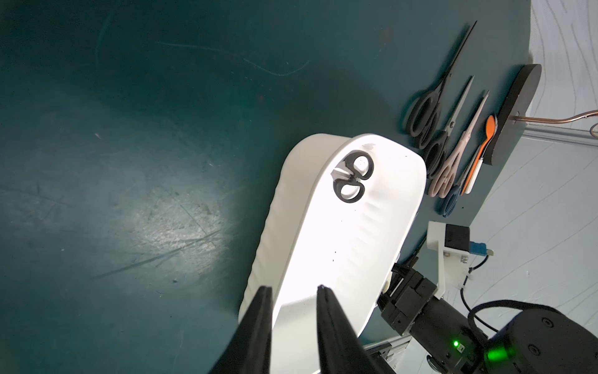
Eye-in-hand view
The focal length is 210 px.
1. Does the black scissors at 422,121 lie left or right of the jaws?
Right, judging by the image.
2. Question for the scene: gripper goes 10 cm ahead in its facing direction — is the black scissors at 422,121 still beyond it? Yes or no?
Yes
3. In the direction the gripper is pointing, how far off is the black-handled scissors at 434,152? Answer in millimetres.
About 264 mm.
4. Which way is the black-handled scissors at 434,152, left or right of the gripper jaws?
I'm going with right.
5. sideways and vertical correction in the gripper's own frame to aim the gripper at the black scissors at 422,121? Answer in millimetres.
Go 171 mm right and 28 mm up.
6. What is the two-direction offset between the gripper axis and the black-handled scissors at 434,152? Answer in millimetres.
Move 227 mm right and 27 mm down.
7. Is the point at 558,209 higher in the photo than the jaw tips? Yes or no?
Yes.
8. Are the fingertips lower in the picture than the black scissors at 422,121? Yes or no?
Yes.
